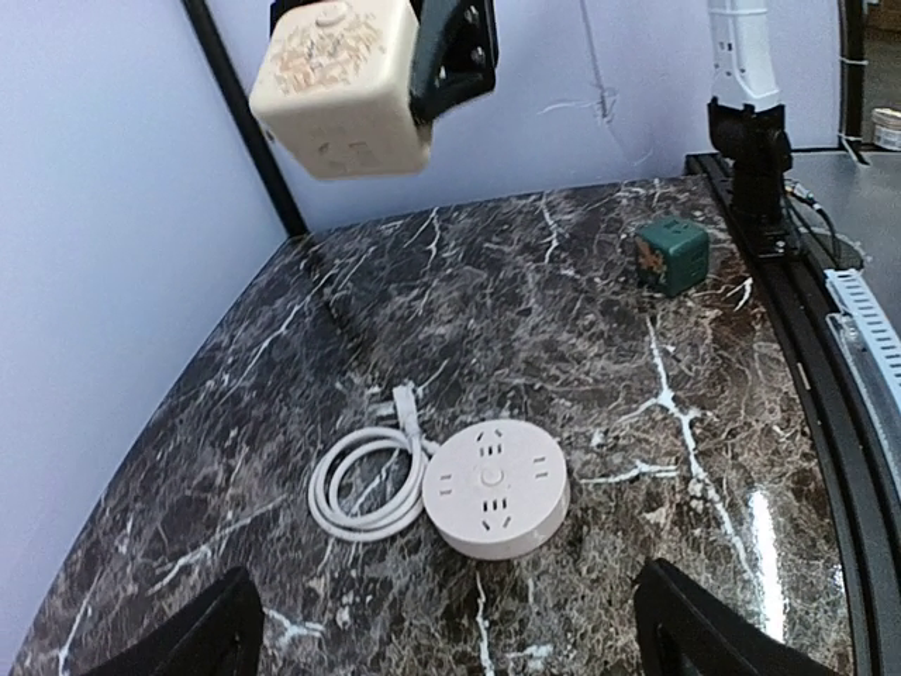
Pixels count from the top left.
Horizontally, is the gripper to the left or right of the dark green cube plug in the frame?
Left.
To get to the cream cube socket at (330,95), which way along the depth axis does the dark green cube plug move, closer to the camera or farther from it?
Closer.
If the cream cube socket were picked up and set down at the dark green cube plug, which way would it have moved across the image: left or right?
Right.
